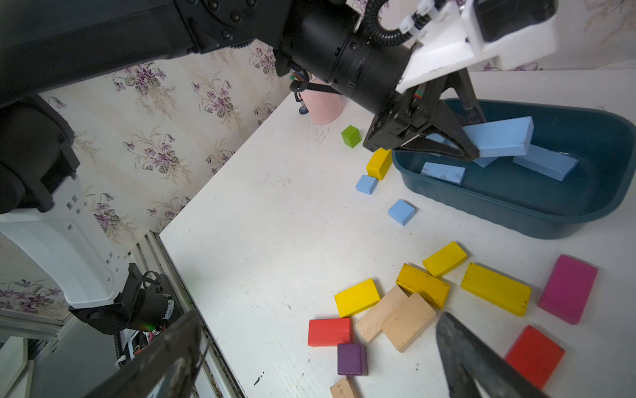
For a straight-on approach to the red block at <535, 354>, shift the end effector 209 millimeters to the right and 137 millimeters down.
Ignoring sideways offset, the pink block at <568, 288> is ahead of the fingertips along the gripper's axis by 108 millimeters.
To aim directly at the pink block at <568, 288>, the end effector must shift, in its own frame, down.
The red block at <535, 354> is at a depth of 217 millimeters.
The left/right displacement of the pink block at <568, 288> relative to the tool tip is 258 millimeters to the right.
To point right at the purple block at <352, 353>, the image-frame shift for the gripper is down.
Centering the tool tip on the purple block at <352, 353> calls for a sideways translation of 37 millimeters to the right.
